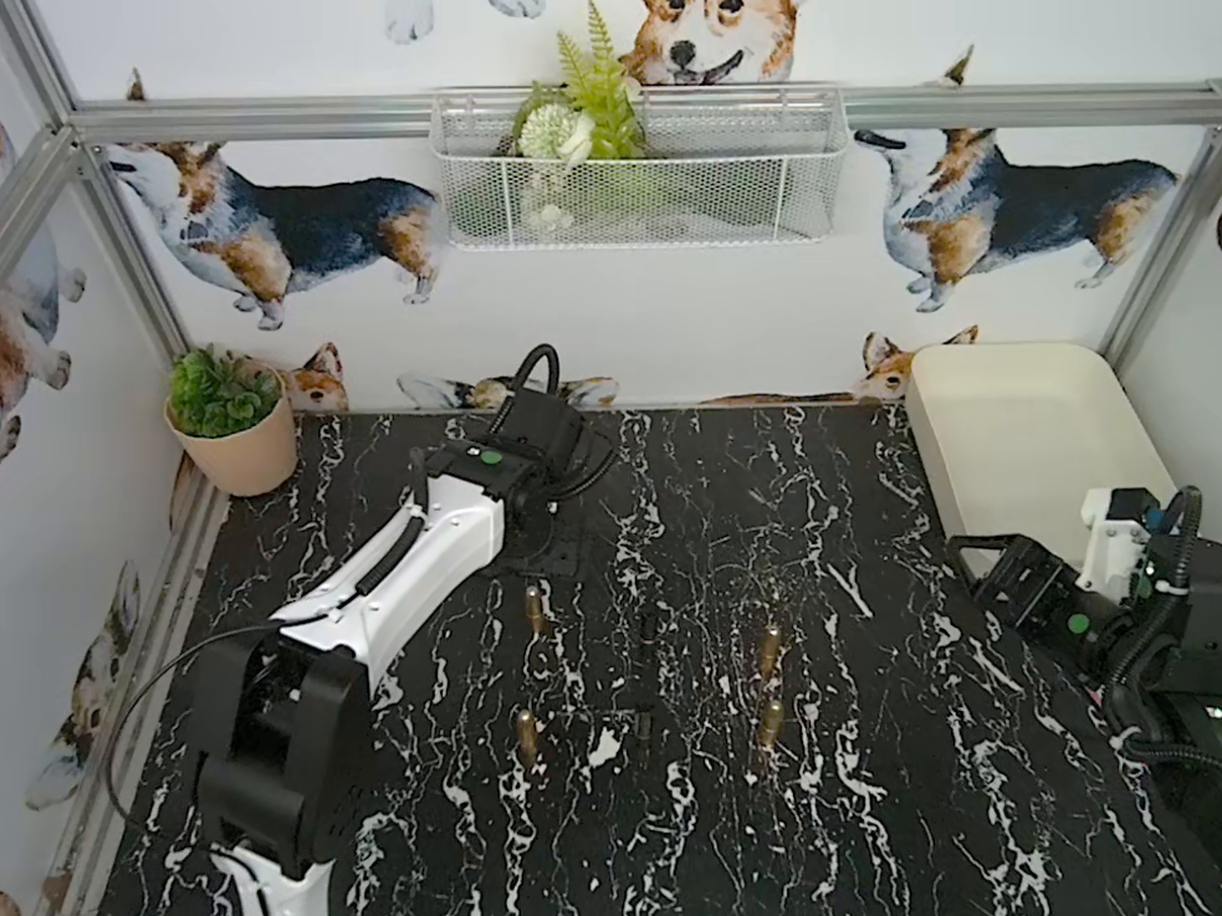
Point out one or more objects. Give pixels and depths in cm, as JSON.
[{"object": "artificial fern with flower", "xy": [592, 114], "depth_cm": 83.1}, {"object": "potted green plant", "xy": [230, 410], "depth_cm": 105.0}]
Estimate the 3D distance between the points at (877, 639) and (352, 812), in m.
0.65
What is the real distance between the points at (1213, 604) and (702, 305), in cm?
68.6
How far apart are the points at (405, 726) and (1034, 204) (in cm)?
90.3
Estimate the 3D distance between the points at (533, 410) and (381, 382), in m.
0.55
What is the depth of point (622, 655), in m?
1.01
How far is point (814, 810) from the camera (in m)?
0.89
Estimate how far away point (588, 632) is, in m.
1.02
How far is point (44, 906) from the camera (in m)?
0.89
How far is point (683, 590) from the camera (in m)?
1.06
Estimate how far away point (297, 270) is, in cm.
110.2
